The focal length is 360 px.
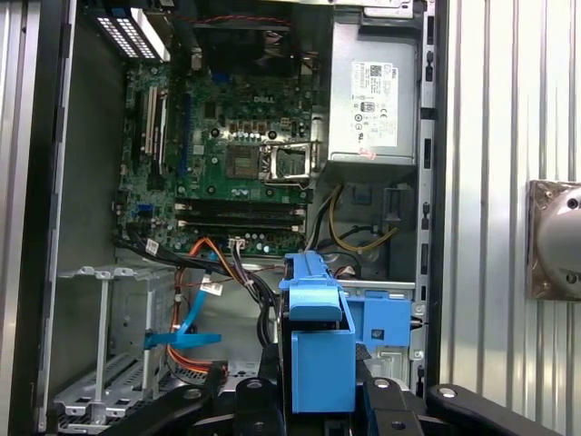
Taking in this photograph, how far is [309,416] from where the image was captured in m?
0.116

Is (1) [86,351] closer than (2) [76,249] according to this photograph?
No

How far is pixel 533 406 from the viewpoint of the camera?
475 millimetres

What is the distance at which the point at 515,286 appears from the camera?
48.0 centimetres

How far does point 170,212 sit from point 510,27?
52.9cm

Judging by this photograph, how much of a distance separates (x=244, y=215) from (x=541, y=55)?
0.466 meters

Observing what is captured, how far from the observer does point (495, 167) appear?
487 millimetres

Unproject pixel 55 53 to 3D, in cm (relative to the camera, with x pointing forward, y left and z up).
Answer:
(30.8, 20.1, 14.6)

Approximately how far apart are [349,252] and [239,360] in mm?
198

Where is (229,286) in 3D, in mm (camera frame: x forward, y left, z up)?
(466, 76, -83)

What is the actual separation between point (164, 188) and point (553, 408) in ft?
1.931

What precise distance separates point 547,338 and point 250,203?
0.436 metres

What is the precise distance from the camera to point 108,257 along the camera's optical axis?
0.445m

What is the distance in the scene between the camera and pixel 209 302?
46.5cm

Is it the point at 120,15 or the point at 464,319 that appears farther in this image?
the point at 464,319

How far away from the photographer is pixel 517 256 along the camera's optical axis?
1.578 ft

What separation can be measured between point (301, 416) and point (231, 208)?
35.5cm

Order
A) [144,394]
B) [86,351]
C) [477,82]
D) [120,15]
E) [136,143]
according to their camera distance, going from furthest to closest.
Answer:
[477,82]
[136,143]
[86,351]
[120,15]
[144,394]

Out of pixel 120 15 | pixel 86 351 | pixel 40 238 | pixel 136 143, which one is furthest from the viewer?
pixel 136 143

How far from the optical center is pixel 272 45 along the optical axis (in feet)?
1.191

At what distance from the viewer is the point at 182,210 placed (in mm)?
452

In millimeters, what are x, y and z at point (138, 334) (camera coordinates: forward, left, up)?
(463, 193, -145)
